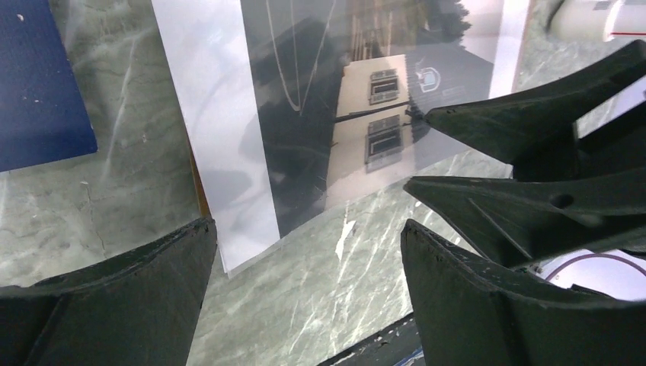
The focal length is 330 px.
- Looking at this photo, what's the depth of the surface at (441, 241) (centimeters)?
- 11.2 cm
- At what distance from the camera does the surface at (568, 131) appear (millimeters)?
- 208 mm
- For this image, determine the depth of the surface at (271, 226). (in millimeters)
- 198 mm
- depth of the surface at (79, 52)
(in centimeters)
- 11.8 cm
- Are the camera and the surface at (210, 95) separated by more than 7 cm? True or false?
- true
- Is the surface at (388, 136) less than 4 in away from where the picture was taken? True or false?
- false
